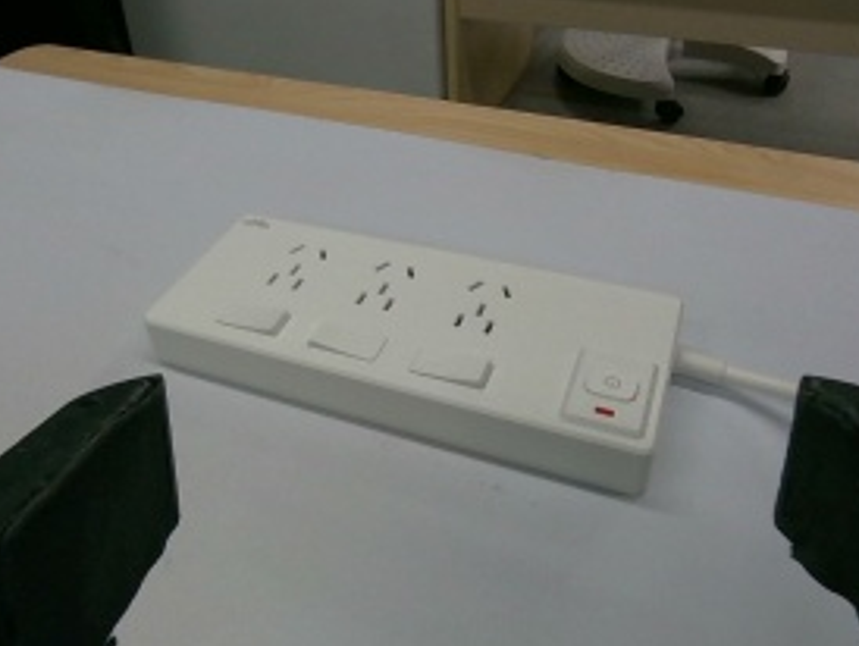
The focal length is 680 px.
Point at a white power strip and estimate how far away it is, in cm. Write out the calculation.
Position in the image: (500, 359)
Edges: (168, 294), (662, 398)
Size in the image = sqrt((662 - 168)**2 + (398 - 294)**2) = 505 px
True size ~ 20.8 cm
Distance from the camera = focal length * true size / size in the image = 680 * 20.8 / 505 = 28.0 cm
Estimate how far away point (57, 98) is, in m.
0.521
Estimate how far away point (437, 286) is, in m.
0.292
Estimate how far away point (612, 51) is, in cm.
179.1
